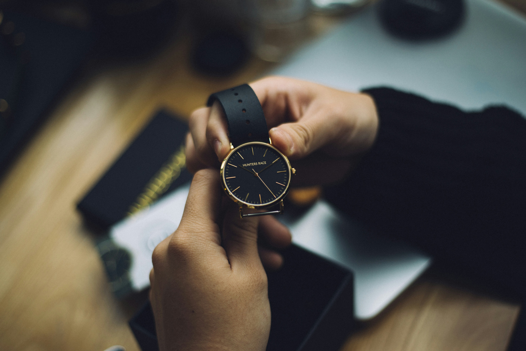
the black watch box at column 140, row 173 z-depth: 15.5 inches
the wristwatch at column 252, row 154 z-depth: 11.4 inches
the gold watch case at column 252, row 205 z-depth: 11.1 inches
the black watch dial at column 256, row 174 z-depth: 11.3 inches
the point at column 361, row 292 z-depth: 13.1 inches
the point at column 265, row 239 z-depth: 12.4 inches
